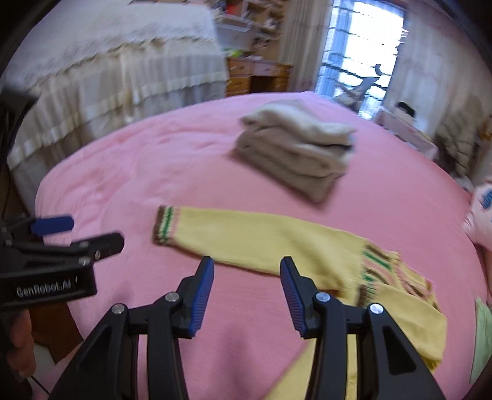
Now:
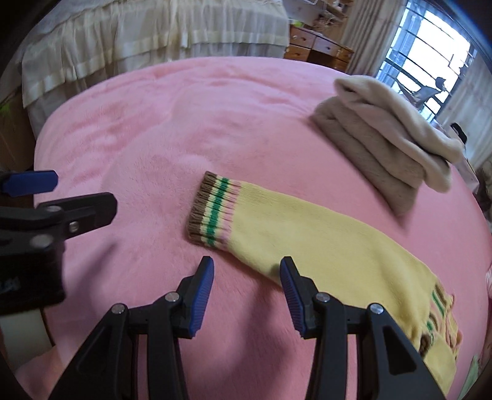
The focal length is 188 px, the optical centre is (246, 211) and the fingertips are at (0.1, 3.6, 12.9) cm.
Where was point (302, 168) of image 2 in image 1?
[222, 190]
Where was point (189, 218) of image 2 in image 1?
[153, 231]
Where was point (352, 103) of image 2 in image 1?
[255, 132]
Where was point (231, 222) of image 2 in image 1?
[176, 229]
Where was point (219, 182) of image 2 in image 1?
[168, 209]
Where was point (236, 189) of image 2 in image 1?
[178, 211]
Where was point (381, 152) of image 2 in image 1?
[287, 160]
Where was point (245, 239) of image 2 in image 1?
[184, 237]
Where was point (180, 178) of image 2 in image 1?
[147, 212]
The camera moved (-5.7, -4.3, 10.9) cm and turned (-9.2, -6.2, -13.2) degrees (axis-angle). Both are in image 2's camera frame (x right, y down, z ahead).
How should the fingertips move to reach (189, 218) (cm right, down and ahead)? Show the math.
Same point in image 1: (153, 231)
Lens distortion: small
With the camera's turn undone = (153, 231) rotated by (9.2, 6.2, 13.2) degrees = (178, 182)
Disparity in y = 182 - 218 = -36 px
Pixels from centre = 182 - 211 = -29 px
Depth = (focal length * move down - pixels from centre * move ahead) / disparity = (188 * (-4.3) - (-29) * 10.9) / (-36) = (-808.4 - (-316.1)) / (-36) = -492.3 / (-36) = 13.7 cm
Right of the camera = (x - centre x) * depth / focal length = (189 - 246) * 13.7 / 188 = -4.2 cm
Down from the camera = (y - centre y) * depth / focal length = (218 - 211) * 13.7 / 188 = 0.5 cm
From the fingertips = (right, down, depth) - fingertips = (-4.2, 0.5, 13.7) - (0.1, 3.6, 12.9) = (-4.3, -3.1, 0.8) cm
If I closed now, would that point be between the fingertips? no
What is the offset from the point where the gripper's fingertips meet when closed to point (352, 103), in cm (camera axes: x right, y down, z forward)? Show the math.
Same point in image 1: (255, 132)
Lens distortion: too large to triangulate
Depth by eye ~ 20.8 cm
Right of the camera ~ 15.3 cm
Down from the camera ~ -15.7 cm
From the fingertips = (right, down, depth) - fingertips = (15.3, -15.7, 20.8) - (0.1, 3.6, 12.9) = (15.2, -19.3, 7.9) cm
If I closed now, would that point be between the fingertips? no
